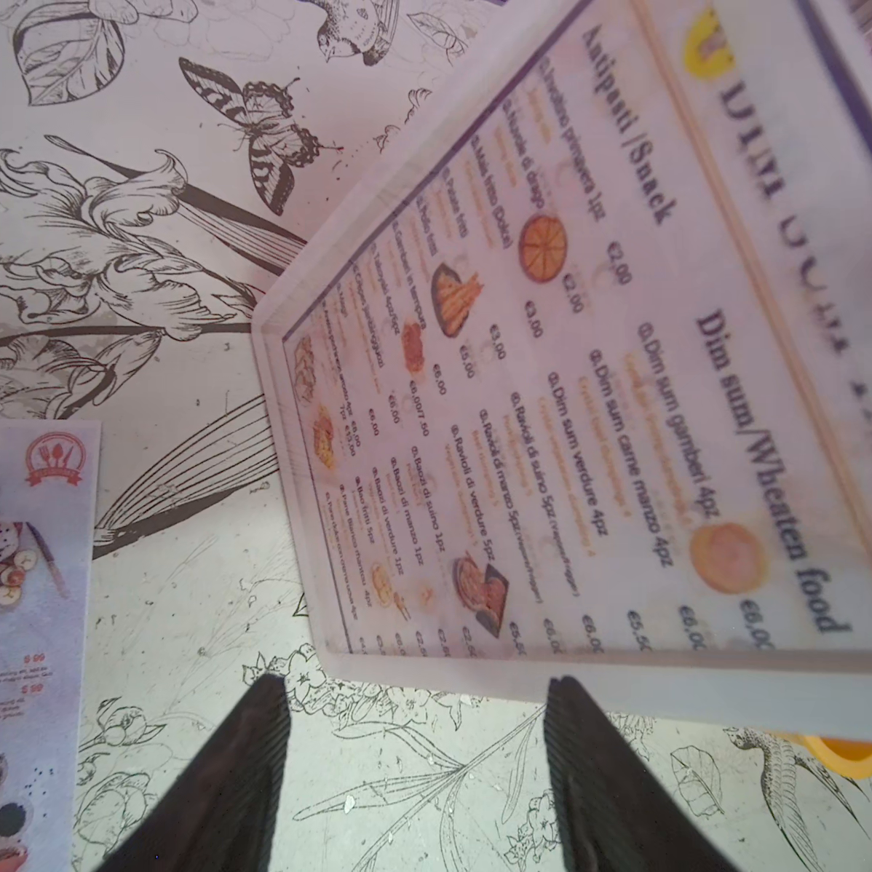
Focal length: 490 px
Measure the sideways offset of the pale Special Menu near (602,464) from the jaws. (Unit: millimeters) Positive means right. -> +44
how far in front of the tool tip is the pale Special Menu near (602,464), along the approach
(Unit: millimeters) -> 41
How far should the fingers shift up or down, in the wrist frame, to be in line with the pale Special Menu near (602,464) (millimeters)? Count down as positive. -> -26
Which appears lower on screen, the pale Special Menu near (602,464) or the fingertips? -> the fingertips
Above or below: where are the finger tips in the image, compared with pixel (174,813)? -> above
